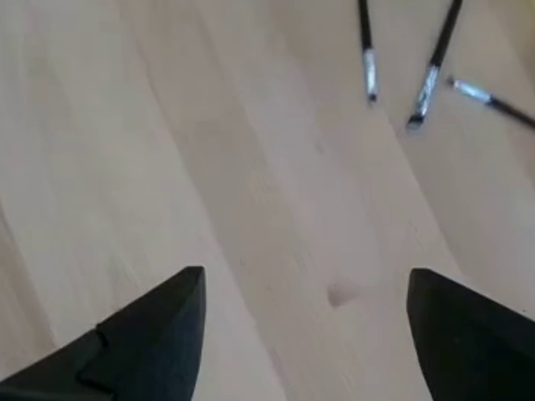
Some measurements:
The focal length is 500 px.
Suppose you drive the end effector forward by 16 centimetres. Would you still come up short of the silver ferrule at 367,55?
Yes
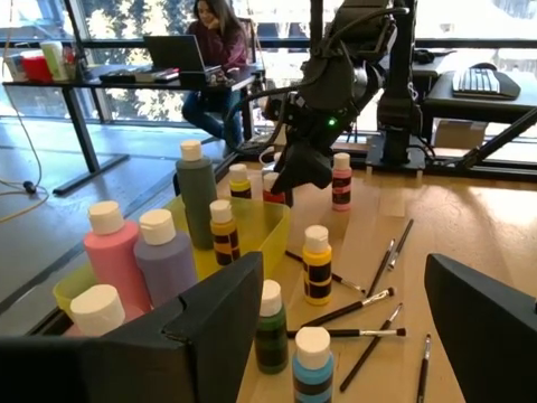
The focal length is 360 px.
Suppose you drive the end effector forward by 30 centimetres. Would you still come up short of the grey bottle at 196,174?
Yes
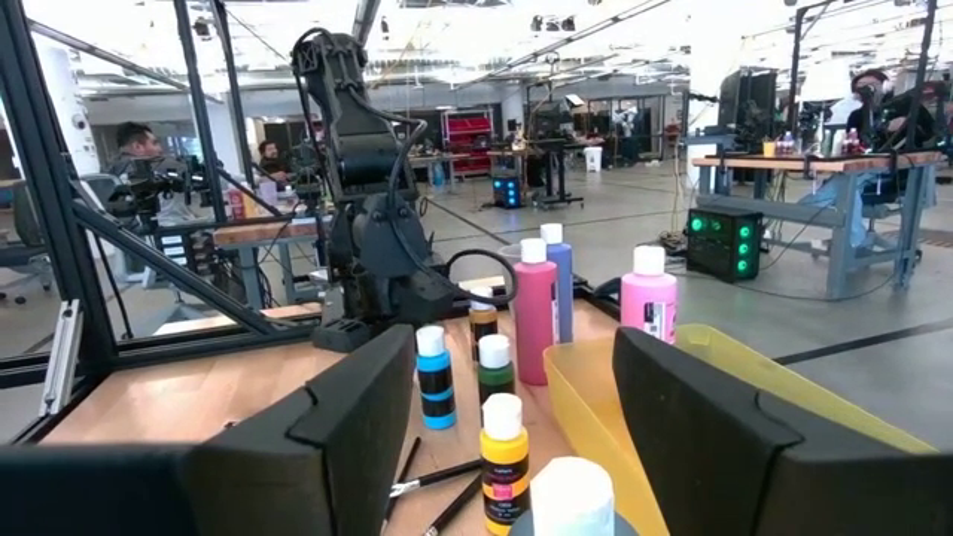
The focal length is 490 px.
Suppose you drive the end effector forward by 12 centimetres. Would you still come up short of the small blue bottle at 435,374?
Yes
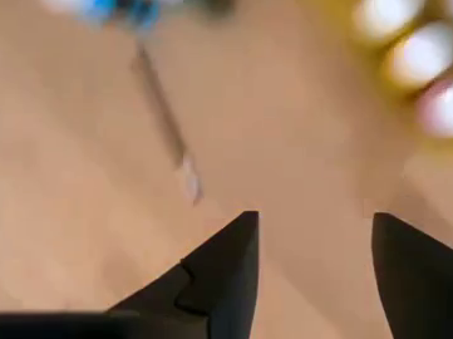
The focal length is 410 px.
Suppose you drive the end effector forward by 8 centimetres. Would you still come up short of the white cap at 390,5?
Yes
